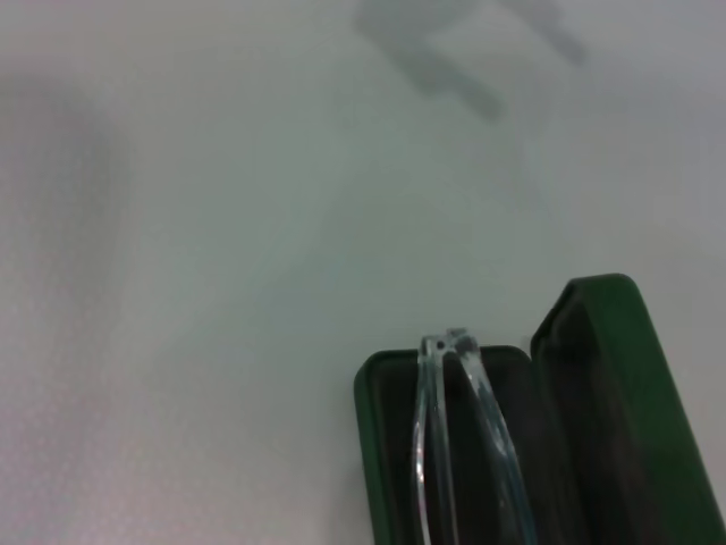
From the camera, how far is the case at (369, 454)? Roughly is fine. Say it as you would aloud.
Twenty-two centimetres
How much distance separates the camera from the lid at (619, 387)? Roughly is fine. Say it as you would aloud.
Eighteen centimetres
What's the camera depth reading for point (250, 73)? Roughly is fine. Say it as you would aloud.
Twenty-eight centimetres
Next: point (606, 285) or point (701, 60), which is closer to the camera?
Point (606, 285)
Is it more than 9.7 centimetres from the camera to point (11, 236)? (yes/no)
Yes
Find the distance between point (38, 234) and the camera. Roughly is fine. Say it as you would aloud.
Twenty-two centimetres
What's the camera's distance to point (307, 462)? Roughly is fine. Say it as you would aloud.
Twenty-one centimetres
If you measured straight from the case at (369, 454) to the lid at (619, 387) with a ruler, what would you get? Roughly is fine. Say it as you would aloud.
Eight centimetres
